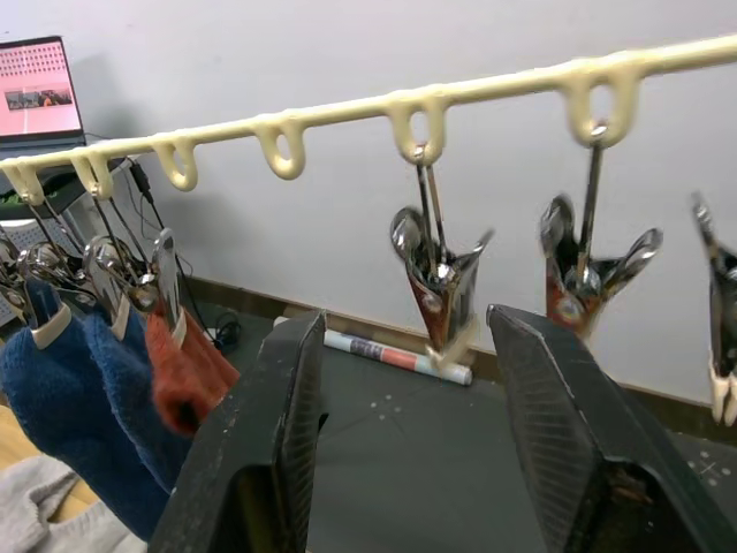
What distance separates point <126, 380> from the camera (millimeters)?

194

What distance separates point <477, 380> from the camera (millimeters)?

1124

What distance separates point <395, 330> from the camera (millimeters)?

1183

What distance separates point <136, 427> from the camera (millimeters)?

202

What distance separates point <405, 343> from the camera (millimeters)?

1185

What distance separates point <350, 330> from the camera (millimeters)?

1251

